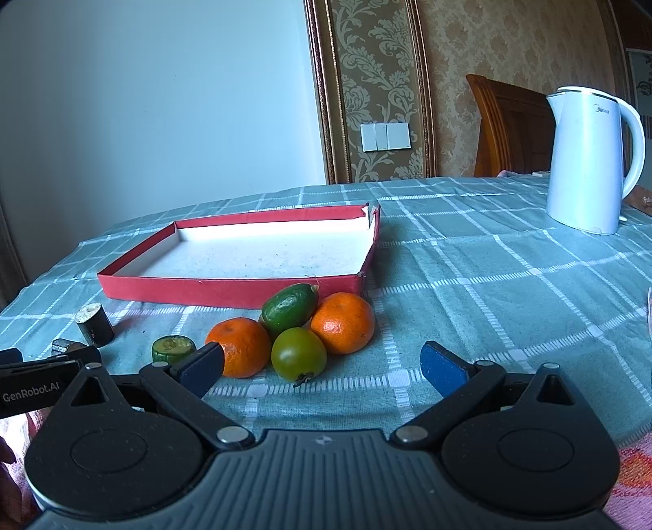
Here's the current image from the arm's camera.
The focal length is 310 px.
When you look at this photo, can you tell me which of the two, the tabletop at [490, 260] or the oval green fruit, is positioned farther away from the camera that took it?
tabletop

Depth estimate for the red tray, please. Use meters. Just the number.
0.265

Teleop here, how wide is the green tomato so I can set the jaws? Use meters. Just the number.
0.036

